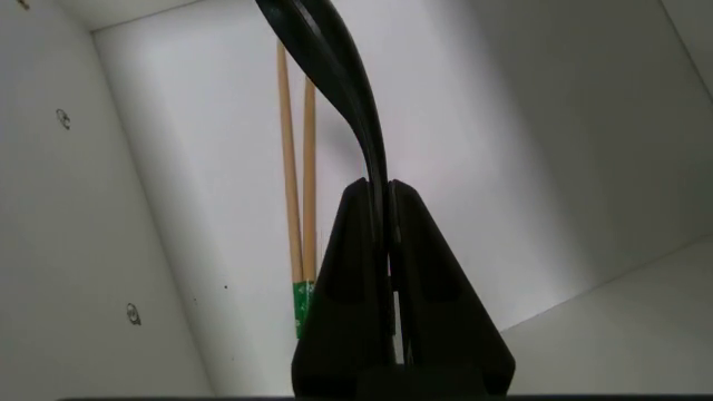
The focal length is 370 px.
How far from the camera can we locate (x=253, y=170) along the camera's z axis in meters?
0.237

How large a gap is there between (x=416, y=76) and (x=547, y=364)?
18.6cm

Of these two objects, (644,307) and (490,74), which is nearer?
(644,307)

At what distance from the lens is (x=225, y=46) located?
0.244 m

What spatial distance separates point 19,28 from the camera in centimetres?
17.0

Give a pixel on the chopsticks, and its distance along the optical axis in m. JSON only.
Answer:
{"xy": [291, 167], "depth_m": 0.235}

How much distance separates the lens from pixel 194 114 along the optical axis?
9.41 inches

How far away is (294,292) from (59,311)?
12.2 centimetres

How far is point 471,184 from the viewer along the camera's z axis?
0.782 feet

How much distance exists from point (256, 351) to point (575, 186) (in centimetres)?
23.1

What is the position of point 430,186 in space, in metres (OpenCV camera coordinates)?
(0.052, -0.009, 0.238)

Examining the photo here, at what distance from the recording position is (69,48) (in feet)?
0.674

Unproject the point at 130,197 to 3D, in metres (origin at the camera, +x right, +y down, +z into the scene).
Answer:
(-0.129, -0.001, 0.213)

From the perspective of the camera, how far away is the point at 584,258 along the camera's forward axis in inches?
9.21

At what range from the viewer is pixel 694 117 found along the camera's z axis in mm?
236

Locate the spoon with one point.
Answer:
(334, 56)

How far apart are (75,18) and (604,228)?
35.8 cm

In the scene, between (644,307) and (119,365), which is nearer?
(119,365)

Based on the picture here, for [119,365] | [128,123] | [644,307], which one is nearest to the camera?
[119,365]
